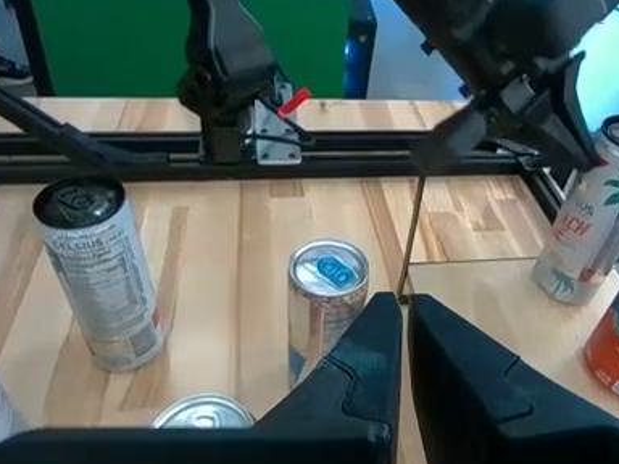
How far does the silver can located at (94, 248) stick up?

It stands 6.1 in high.

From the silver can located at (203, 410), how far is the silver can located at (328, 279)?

I'd say 4.2 in.

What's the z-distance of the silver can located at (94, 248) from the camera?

12.9 in.

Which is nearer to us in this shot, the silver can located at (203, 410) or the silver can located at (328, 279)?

The silver can located at (203, 410) is nearer.

